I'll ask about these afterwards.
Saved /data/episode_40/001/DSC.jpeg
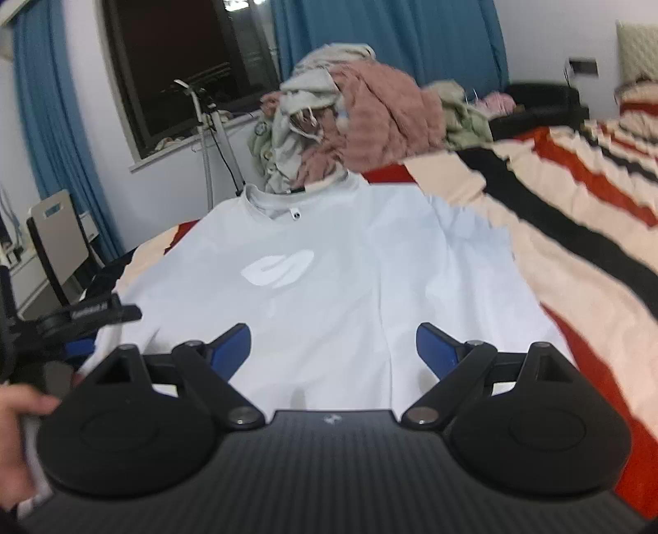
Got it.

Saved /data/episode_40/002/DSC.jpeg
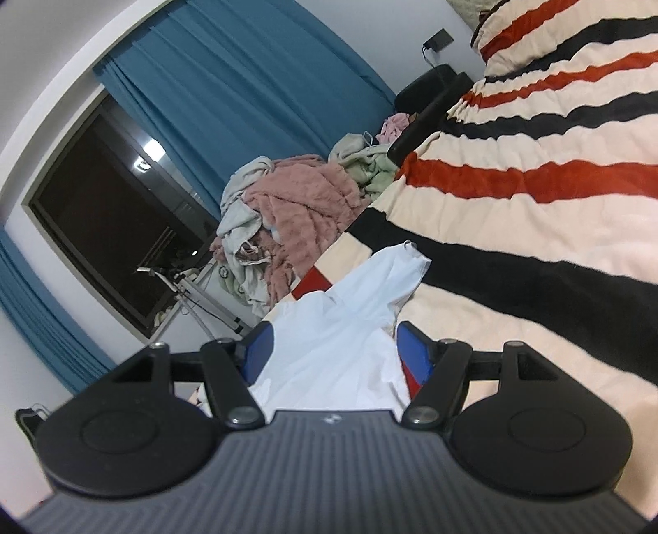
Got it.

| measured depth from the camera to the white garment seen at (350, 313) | 0.519 meters |
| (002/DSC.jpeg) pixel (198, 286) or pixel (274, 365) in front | Pixel (274, 365) |
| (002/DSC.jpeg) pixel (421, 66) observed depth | 1.591 meters |
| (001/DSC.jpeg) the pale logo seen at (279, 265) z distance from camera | 0.406 meters |
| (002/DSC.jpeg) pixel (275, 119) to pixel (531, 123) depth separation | 1.309 meters |
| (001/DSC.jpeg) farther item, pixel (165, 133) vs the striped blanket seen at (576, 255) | Pixel (165, 133) |
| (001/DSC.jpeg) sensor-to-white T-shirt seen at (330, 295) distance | 0.324 meters |
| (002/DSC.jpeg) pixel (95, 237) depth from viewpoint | 1.675 meters |
